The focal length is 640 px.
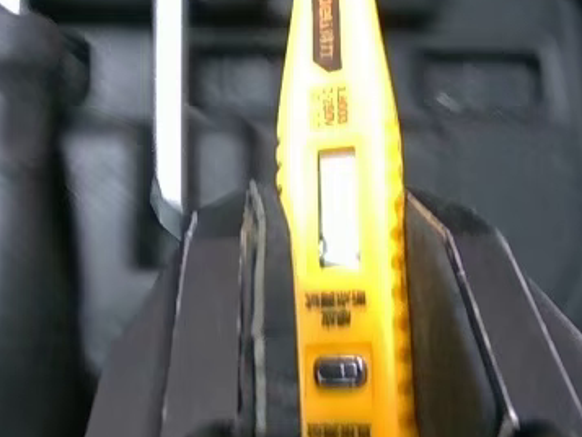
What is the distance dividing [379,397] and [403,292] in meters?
0.014

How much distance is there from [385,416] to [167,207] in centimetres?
4.5

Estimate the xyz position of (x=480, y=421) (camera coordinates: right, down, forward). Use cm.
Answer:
(1.8, 1.9, 6.2)

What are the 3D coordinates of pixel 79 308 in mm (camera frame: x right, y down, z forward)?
(-31, 13, 95)

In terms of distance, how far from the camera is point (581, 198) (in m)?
0.122

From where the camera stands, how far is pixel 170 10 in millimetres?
112

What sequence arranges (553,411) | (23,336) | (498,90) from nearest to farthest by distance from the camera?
(553,411) < (23,336) < (498,90)

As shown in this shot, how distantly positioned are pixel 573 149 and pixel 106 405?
10.2cm

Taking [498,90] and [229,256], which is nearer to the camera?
[229,256]

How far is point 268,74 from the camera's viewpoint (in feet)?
0.362

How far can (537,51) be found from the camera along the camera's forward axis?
0.124 m

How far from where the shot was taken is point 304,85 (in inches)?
3.90

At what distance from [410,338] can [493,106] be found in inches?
2.29

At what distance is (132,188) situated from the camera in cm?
10.2

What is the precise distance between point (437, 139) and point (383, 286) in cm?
4.3

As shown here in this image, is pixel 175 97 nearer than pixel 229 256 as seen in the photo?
No

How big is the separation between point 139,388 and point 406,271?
0.137 ft

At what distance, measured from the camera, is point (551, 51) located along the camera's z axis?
4.92 inches

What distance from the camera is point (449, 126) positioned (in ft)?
0.399

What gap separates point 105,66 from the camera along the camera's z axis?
4.26 inches

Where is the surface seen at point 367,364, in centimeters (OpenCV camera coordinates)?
(1.0, 1.9, 8.5)

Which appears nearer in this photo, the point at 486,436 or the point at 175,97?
the point at 486,436

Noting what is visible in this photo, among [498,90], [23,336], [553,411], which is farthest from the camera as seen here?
[498,90]
